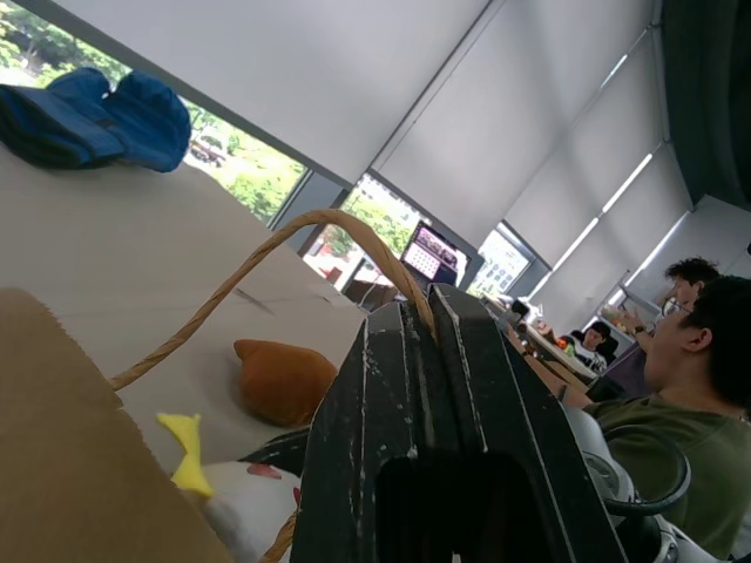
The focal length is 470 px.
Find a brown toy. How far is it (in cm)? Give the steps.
Pixel: (285, 380)
Endpoints: (273, 421), (288, 345)
Size in pixels = √((288 − 273)² + (421 − 345)²) = 77 px
Real size ≈ 6.0 cm
Distance from the camera = focal length × real size / size in pixels = 470 × 6.0 / 77 = 36.6 cm
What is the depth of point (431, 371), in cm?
6.8
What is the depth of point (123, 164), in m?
0.60
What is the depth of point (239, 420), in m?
0.33
